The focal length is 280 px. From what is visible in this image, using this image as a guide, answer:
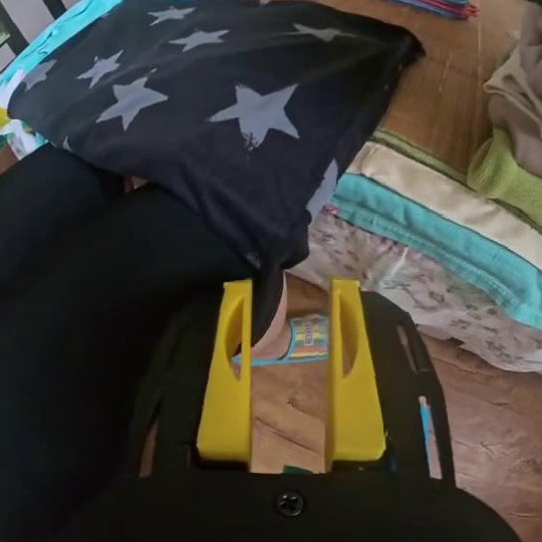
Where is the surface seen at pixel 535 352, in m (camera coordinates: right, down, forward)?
(0.362, 0.108, 0.267)

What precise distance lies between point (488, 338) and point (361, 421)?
42.1 centimetres

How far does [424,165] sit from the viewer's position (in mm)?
220

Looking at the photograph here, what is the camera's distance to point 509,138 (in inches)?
6.34

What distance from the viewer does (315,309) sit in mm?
784

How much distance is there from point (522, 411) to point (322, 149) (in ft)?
3.060

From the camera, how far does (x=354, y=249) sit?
0.327 metres

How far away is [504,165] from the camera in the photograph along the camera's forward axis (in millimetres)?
163

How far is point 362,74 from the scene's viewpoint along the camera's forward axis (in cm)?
23.8

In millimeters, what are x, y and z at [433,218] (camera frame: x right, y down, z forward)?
(138, -47, 215)

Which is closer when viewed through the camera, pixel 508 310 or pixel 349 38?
pixel 508 310

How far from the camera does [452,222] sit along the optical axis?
0.208 meters

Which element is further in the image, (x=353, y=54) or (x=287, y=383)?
(x=287, y=383)

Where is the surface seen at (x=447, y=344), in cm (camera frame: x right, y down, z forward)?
(49.9, 20.6, 68.2)

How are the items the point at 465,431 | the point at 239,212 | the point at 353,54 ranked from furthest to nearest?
the point at 465,431, the point at 353,54, the point at 239,212

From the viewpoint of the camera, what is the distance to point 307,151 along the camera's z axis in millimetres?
212

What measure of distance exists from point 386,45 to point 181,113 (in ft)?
0.846

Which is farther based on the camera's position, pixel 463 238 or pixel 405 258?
pixel 405 258

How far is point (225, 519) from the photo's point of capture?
0.040 metres

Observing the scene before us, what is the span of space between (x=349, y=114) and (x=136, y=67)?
291 mm

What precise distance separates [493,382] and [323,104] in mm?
851

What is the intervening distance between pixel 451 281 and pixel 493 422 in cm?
67.5

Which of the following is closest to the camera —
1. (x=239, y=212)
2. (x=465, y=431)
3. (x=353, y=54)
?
(x=239, y=212)
